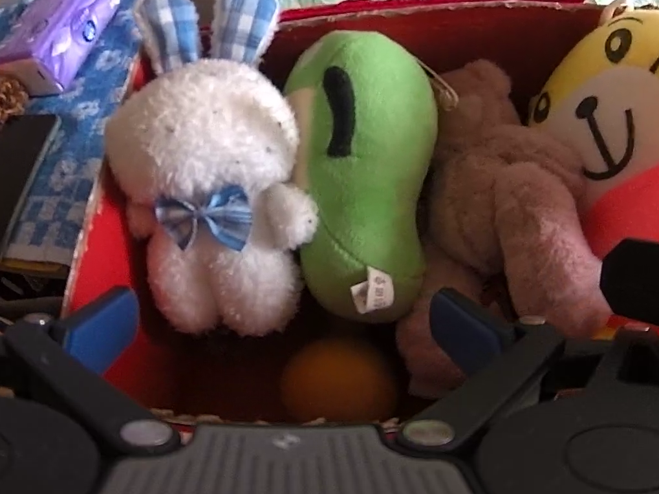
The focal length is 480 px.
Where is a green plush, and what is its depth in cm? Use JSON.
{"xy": [366, 159], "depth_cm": 18.7}
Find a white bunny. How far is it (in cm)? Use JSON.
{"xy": [210, 159], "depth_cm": 17.4}
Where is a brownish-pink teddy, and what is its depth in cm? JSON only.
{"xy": [508, 185], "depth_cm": 17.9}
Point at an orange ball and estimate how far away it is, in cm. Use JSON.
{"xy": [336, 379], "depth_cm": 19.5}
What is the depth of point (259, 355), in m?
0.236
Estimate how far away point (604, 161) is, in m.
0.168
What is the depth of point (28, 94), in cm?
47.0
